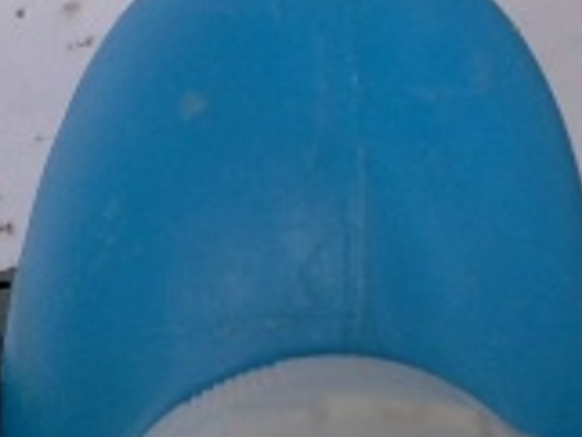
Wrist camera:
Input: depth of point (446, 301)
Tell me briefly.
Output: The camera is 8.8 centimeters from point (446, 301).
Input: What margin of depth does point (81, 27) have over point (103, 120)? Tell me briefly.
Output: Estimated 14.3 centimeters.
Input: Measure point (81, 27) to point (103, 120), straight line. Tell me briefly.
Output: About 15.5 centimeters.
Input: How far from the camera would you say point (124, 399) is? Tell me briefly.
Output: 8.2 centimeters from the camera.
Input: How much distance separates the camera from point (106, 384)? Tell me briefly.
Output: Looks like 8.2 centimeters.
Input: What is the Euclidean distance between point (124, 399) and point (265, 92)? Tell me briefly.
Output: Roughly 3.8 centimeters.
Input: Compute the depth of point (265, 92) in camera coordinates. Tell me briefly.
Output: It's roughly 9.2 centimeters from the lens.
